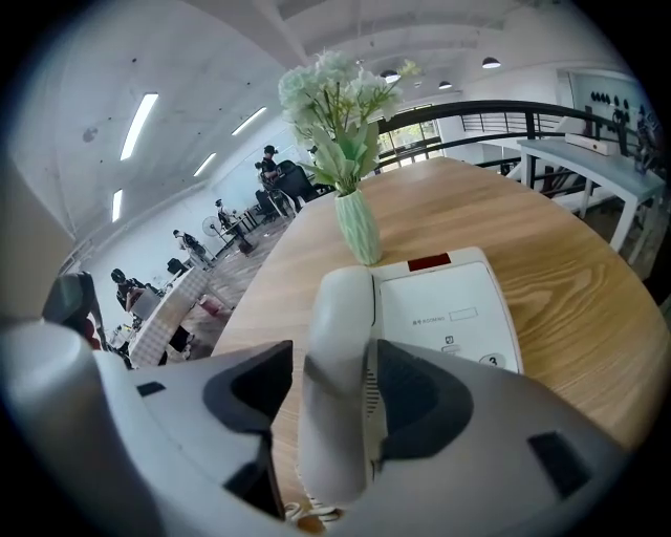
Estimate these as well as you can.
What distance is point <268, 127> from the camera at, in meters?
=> 3.809
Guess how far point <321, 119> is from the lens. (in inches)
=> 5.7
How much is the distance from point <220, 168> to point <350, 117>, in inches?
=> 263.7
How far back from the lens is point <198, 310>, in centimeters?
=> 245.8
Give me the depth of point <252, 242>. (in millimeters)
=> 4026
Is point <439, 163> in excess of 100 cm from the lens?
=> no
